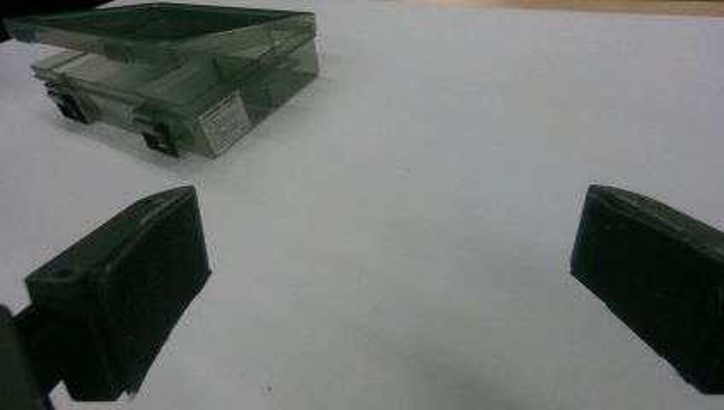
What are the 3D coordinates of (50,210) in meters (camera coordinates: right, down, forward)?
(-0.192, 0.004, 0.227)

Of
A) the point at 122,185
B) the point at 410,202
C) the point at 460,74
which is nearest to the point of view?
the point at 410,202

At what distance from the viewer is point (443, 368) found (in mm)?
130

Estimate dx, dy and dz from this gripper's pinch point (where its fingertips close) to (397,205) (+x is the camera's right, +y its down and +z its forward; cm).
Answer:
(0.9, -0.6, 7.8)

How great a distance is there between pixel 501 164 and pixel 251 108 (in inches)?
6.57

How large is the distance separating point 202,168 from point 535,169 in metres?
0.198

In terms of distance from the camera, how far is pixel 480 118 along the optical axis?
9.34 inches

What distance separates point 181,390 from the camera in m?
0.137

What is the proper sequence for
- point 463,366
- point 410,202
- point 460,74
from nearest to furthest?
point 463,366 → point 410,202 → point 460,74

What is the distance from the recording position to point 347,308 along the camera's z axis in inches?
6.01

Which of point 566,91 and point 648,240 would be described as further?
point 566,91

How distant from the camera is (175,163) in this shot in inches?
9.68

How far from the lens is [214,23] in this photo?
331mm

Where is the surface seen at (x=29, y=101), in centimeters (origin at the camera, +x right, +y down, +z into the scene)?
(-31.5, -9.8, 35.1)

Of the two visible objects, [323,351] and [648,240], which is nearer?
[648,240]

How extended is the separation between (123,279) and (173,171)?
0.197 metres

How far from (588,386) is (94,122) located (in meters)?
0.368

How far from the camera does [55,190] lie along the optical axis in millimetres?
242

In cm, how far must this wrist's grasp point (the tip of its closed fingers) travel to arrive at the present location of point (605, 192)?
5.6

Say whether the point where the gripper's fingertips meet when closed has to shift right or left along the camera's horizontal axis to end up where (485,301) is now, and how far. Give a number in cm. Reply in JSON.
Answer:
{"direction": "right", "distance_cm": 4.0}

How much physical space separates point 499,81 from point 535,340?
0.198 meters

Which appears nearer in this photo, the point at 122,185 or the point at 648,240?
the point at 648,240

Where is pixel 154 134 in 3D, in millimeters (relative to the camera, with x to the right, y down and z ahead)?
(-131, -45, 235)

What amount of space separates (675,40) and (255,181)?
0.322 meters

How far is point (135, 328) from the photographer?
6.5 cm

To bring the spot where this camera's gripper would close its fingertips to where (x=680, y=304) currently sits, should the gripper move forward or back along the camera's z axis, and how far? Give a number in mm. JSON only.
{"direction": "back", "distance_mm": 47}

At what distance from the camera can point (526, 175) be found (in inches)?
7.61
